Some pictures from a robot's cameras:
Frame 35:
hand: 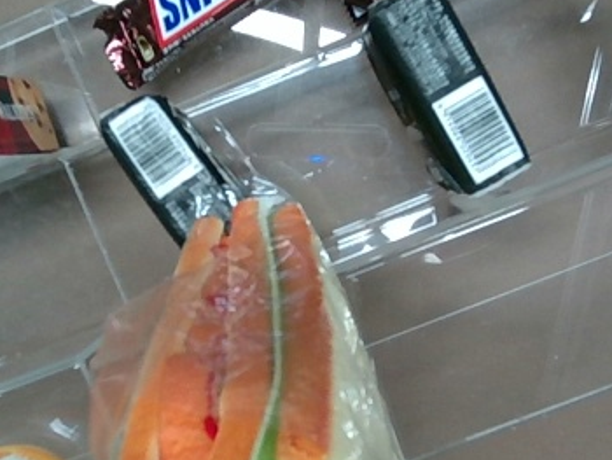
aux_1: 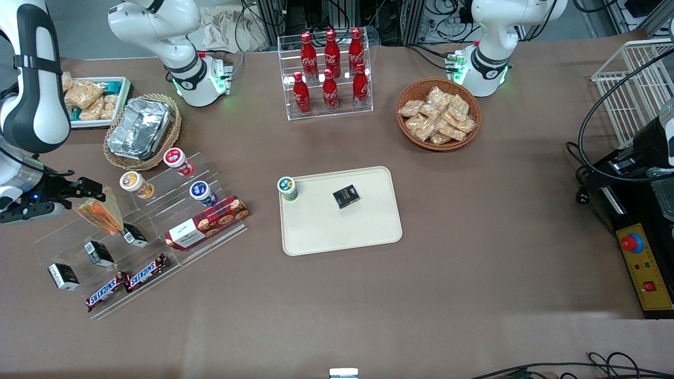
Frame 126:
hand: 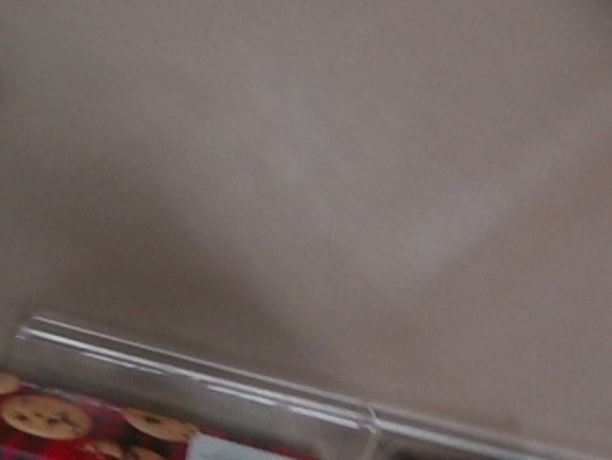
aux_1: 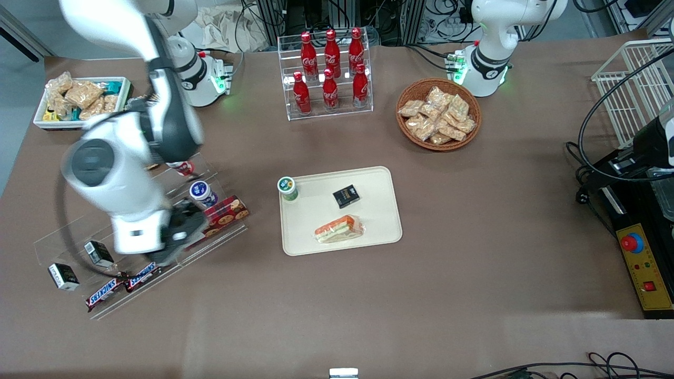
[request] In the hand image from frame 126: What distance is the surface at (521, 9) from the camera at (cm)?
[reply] 44.9 cm
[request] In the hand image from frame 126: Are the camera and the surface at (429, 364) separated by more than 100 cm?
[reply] no
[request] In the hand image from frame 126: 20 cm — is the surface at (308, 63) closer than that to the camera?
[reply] no
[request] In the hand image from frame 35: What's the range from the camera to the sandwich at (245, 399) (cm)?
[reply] 14.2 cm
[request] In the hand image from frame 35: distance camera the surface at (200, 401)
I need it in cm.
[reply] 14.8 cm
